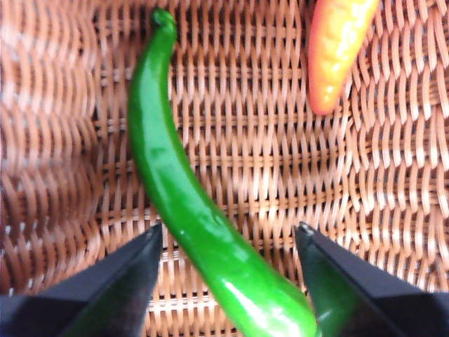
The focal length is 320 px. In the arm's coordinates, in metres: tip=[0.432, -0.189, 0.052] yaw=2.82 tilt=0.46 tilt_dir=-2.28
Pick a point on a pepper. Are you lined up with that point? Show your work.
Pepper: pixel (340, 21)
Going straight down, the gripper lands at: (228, 232)
Gap right in the picture: about 0.053 m
Gap up in the picture: about 0.096 m
Picture right, in the arm's axes = (cos(yaw), sin(yaw)) = (cos(2.82), sin(2.82)) = (-0.949, 0.316)
Picture up, in the arm's axes = (-sin(yaw), cos(yaw)) = (-0.316, -0.949)
Move = gap right * picture right + gap up * picture up = 0.053 * (-0.949, 0.316) + 0.096 * (-0.316, -0.949) = (-0.081, -0.074) m
Goal = tip + move = (0.432, -0.189) + (-0.081, -0.074) = (0.351, -0.263) m
Distance to move = sqrt((-0.081)^2 + (-0.074)^2) = 0.110 m
Lined up (within 0.02 m)? 0.110 >= 0.02, so no
